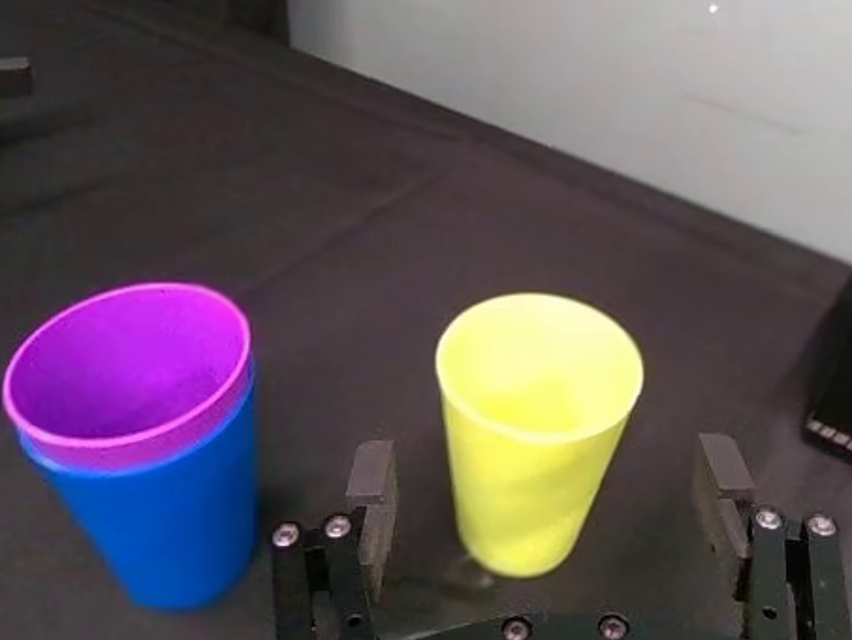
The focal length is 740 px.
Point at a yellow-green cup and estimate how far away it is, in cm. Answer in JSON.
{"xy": [538, 373], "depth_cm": 26.5}
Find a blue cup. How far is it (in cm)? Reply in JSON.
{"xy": [172, 524], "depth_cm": 20.7}
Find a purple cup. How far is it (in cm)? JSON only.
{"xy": [142, 366], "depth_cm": 24.0}
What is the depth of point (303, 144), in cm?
50.5
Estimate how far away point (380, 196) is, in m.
0.456
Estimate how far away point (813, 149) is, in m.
0.667
